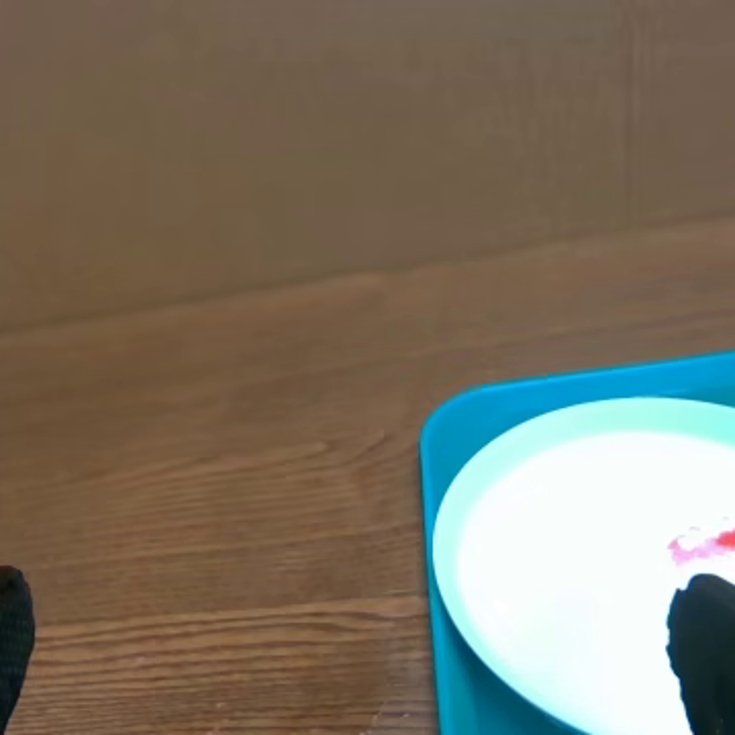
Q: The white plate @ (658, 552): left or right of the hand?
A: Right.
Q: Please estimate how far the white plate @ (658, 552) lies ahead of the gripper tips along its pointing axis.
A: 149 mm.
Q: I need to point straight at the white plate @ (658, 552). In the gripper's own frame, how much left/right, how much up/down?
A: Right 131 mm, down 122 mm.
